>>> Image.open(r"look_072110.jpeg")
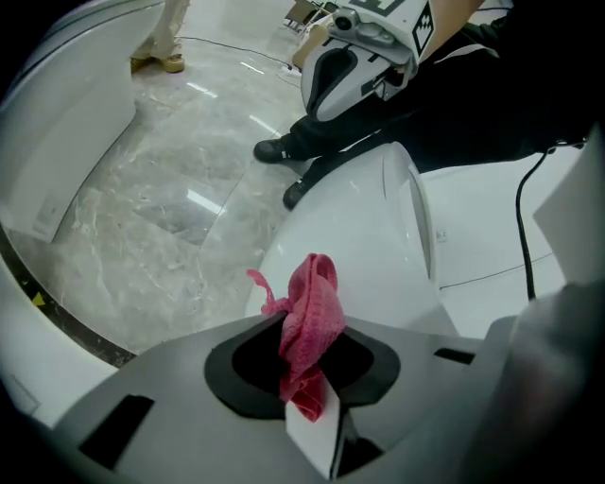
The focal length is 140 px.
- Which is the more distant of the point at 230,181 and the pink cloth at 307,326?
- the point at 230,181
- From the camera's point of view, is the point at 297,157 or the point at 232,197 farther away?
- the point at 297,157
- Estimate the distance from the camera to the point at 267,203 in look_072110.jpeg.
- 0.517 m
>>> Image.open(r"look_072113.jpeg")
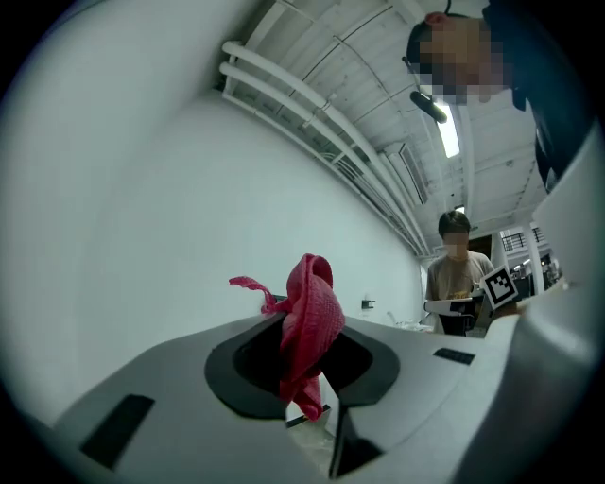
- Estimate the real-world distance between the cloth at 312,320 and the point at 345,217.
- 1.552 m
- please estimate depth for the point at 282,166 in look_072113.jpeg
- 1.096 m
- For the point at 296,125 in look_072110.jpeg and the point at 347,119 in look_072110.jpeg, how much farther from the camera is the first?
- 0.102 m
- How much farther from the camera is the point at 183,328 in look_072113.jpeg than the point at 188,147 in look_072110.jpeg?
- 0.137 m
